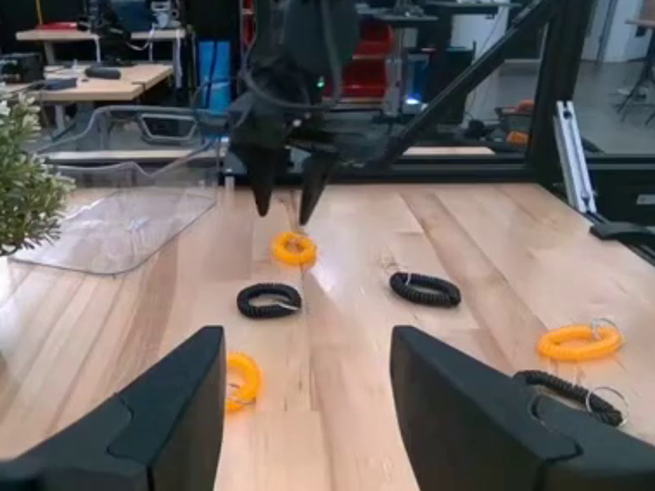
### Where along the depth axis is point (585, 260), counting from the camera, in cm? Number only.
59.0

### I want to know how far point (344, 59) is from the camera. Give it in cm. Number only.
44.9

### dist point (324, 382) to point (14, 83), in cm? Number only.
227.6

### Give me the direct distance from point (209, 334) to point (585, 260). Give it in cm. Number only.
56.3

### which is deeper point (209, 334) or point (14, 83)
point (14, 83)

